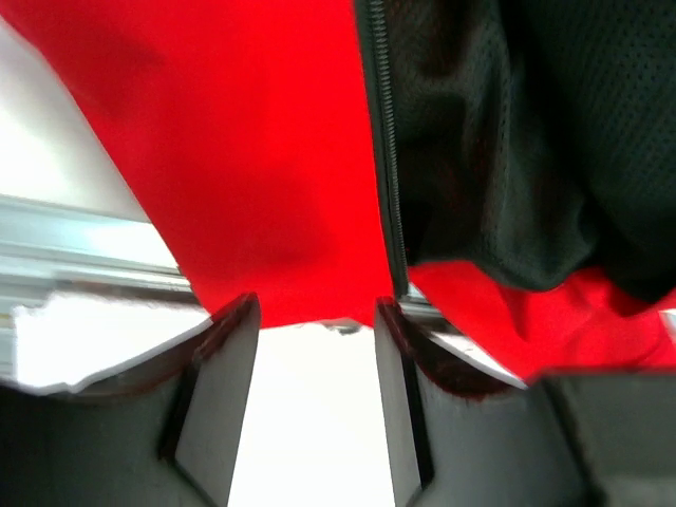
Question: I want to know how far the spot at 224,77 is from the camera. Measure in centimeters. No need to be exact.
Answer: 12 centimeters.

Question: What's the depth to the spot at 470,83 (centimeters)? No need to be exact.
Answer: Maybe 12 centimeters.

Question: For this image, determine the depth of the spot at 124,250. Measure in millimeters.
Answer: Estimated at 189 millimeters.

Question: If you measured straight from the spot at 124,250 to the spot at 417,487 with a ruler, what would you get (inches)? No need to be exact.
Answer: They're about 6 inches apart.

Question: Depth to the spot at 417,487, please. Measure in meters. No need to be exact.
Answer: Approximately 0.08 meters.

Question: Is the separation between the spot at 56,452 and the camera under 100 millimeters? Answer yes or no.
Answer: Yes

